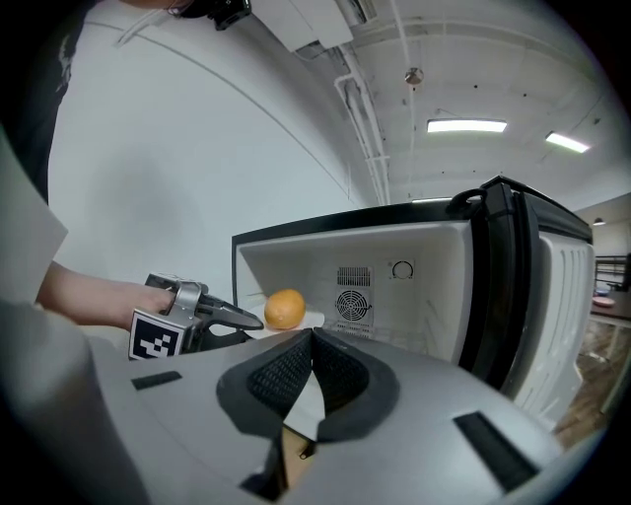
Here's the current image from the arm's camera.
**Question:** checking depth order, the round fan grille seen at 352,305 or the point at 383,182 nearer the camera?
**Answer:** round fan grille seen at 352,305

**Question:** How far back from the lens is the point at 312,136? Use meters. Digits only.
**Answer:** 1.162

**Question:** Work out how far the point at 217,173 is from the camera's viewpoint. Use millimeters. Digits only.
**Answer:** 499

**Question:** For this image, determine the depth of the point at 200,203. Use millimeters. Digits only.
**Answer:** 452

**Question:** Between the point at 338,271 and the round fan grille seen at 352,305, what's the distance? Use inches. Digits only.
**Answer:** 3.6

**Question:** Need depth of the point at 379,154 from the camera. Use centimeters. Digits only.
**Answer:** 181.3

